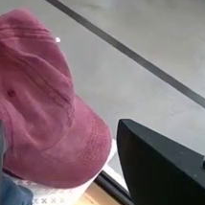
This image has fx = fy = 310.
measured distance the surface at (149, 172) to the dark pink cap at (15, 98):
27.2 centimetres
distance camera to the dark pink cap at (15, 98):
33.6 centimetres
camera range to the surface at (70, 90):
36.2 centimetres
